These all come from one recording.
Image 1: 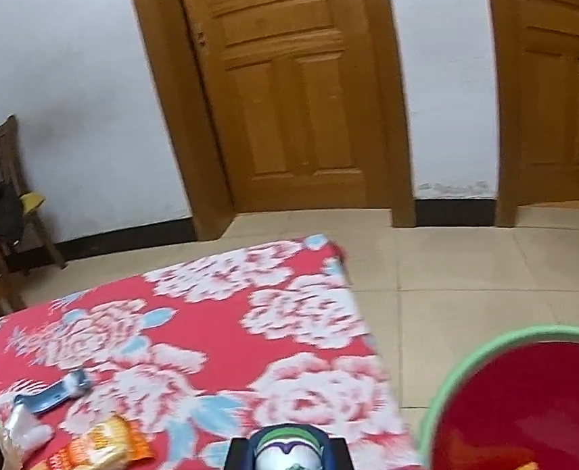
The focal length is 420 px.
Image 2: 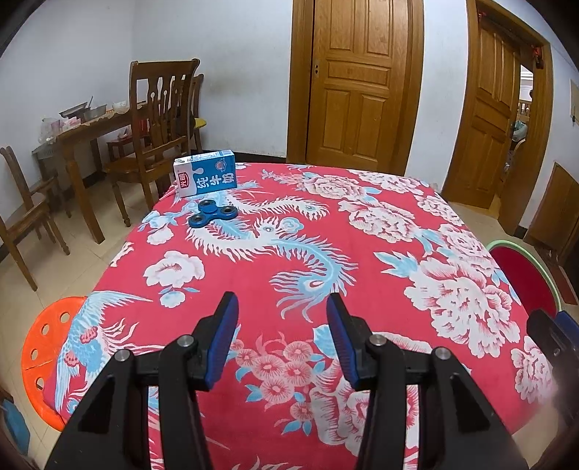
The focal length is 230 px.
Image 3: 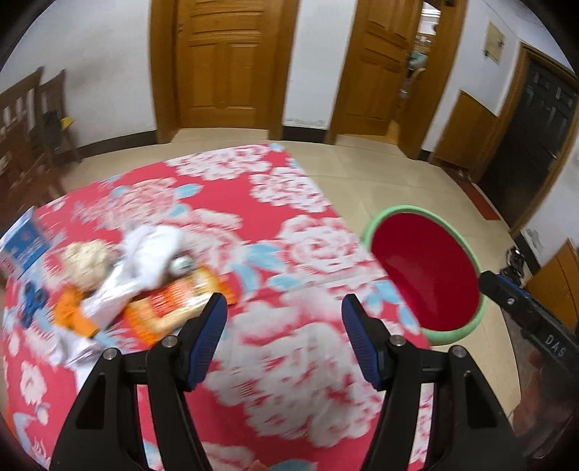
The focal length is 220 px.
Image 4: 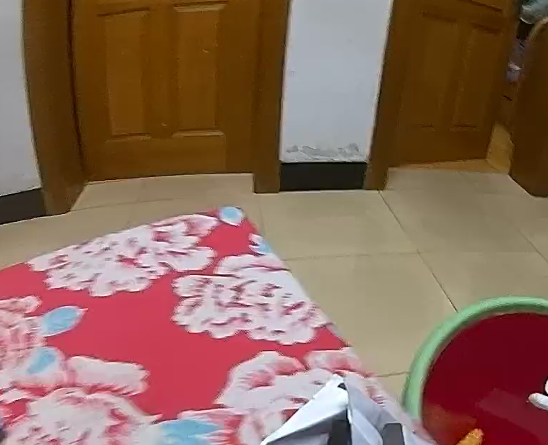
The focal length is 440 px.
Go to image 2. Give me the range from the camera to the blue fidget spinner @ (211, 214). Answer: 31 cm
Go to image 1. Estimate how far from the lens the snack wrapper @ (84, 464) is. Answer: 21 cm
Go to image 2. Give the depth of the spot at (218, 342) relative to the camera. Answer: 8 cm
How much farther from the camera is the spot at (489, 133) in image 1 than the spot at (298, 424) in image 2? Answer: 137 cm
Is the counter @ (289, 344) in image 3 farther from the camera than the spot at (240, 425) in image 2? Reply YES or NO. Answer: YES
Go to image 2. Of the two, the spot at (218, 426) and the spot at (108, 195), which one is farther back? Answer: the spot at (108, 195)
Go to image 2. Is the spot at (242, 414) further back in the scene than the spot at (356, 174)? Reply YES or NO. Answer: NO
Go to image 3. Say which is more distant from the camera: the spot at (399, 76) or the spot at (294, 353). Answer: the spot at (399, 76)
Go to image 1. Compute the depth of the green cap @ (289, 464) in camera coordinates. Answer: 10 cm
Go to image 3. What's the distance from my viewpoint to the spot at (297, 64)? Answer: 114 cm
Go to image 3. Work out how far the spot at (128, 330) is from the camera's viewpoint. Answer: 16 cm
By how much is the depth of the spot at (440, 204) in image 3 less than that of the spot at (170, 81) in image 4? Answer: 36 cm
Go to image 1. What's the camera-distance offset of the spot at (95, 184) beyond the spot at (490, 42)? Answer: 61 cm
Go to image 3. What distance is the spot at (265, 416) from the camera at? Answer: 14 cm
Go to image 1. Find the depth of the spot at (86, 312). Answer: 43 cm
